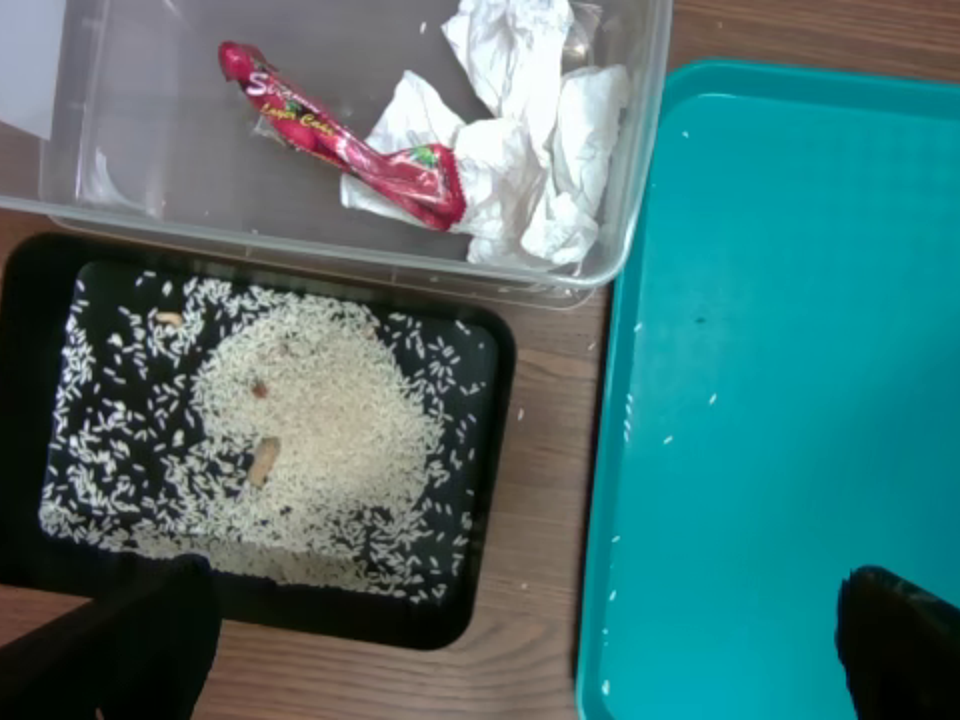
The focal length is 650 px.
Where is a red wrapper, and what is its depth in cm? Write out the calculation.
Location: (413, 177)
Edges: (220, 61), (464, 202)
Apparent size = √((464 − 220)² + (202 − 61)²) = 282 px
Actual size ≈ 13.3 cm
Depth = focal length × actual size ÷ apparent size = 650 × 13.3 ÷ 282 = 30.7 cm
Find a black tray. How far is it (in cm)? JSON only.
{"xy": [17, 557], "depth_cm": 37.0}
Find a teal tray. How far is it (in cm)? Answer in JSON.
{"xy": [847, 291], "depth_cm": 38.4}
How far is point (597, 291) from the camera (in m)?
0.38
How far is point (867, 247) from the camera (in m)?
0.38
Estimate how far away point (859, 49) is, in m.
0.38
